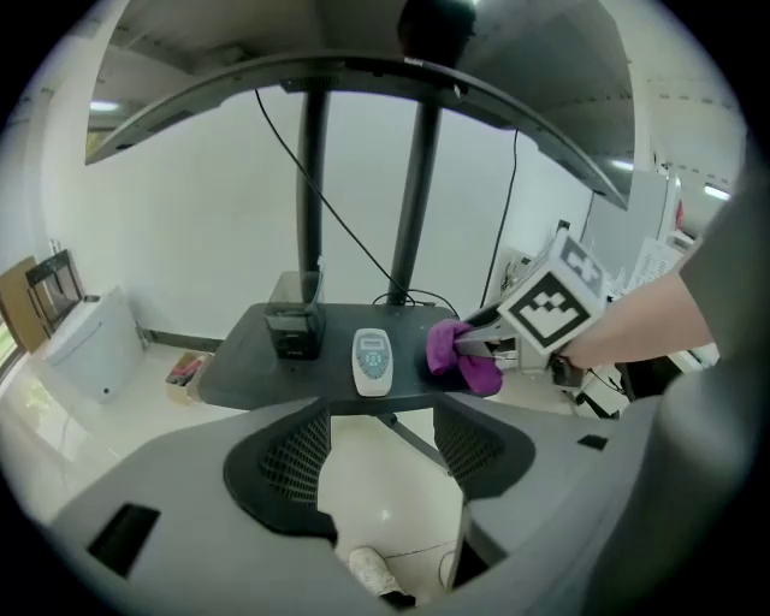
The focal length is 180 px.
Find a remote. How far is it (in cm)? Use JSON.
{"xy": [373, 357], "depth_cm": 25.1}
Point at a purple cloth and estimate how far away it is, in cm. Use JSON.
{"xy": [483, 375], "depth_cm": 24.7}
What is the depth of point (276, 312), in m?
0.23
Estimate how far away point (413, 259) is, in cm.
39.1
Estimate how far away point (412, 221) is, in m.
0.35
